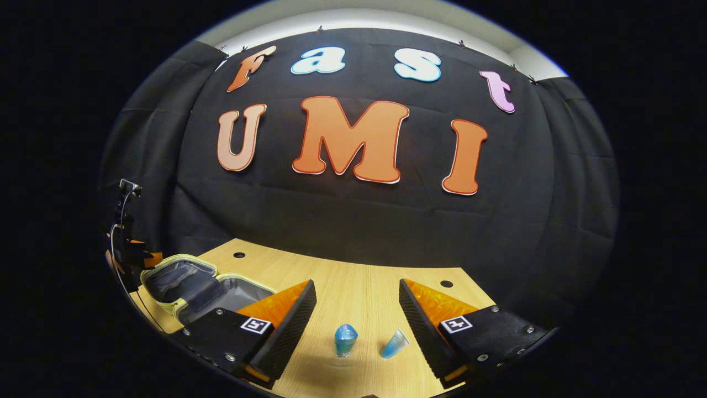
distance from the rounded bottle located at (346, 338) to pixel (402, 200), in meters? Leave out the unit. 0.489
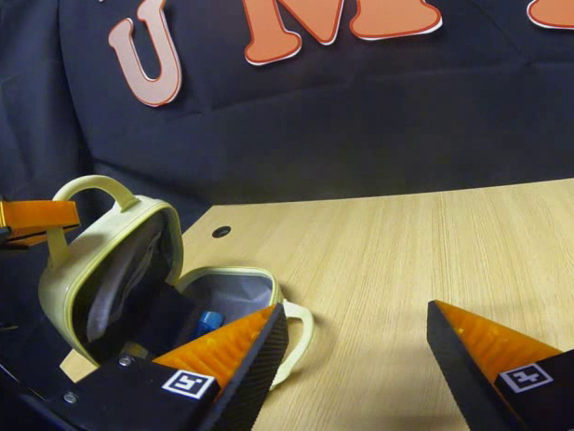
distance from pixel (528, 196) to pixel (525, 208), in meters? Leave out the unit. 0.044
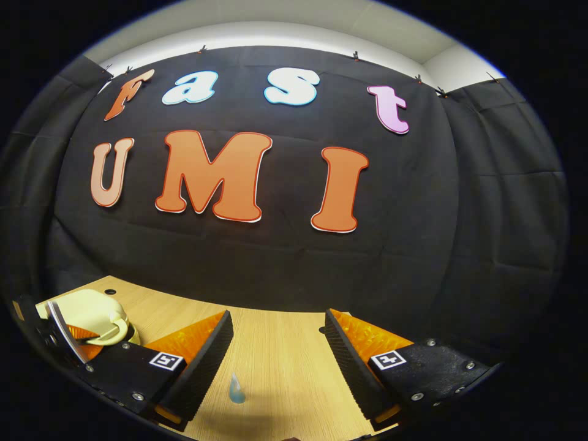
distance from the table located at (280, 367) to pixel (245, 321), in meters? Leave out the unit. 0.247
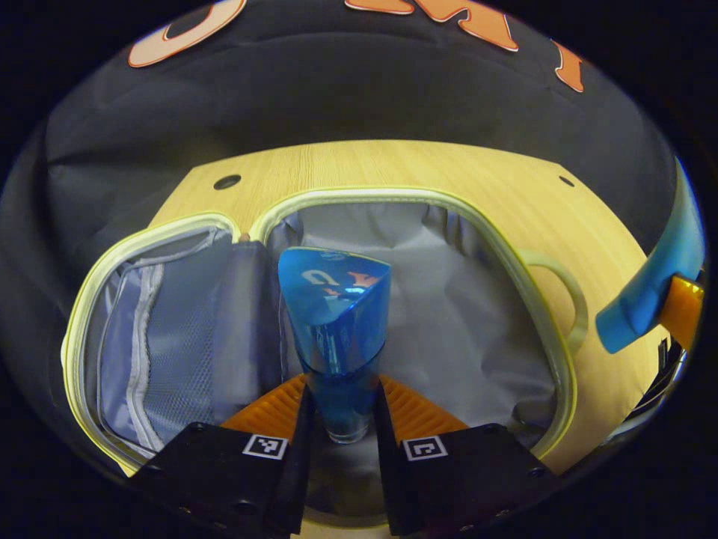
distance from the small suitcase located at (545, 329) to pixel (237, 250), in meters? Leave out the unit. 0.263
